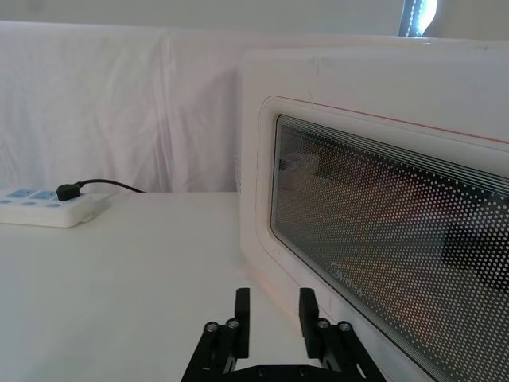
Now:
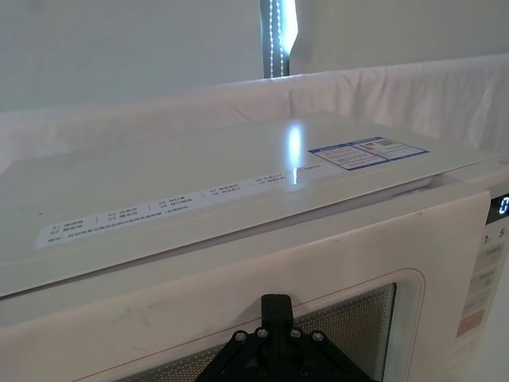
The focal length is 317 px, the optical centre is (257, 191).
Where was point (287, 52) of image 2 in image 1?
[421, 31]
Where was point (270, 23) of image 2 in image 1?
[413, 5]
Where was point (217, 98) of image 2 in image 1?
[368, 43]
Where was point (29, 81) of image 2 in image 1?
[230, 25]
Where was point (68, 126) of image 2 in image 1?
[269, 43]
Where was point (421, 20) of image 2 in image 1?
out of view
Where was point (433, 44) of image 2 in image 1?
out of view
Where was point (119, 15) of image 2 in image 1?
out of view
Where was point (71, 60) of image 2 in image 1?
[259, 14]
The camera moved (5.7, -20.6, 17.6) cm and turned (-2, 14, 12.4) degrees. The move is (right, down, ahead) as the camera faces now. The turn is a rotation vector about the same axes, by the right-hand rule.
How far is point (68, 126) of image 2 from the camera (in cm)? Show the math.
Same point in image 1: (269, 43)
Lens distortion: small
With the camera's turn undone = (269, 43) rotated by (2, -14, -12.4) degrees = (155, 34)
Shift in y = 34 − 126 = -92 px
Pixels from centre = 34 − 191 = -157 px
Depth = (focal length × move down − pixels from centre × move ahead) / shift = (317 × (-20.6) − (-157) × 17.6) / (-92) = (-6530.2 − (-2763.2)) / (-92) = -3767 / (-92) = 40.9 cm
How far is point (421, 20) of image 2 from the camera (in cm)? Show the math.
Same point in image 1: out of view, so can't triangulate
Depth ≈ 83.0 cm
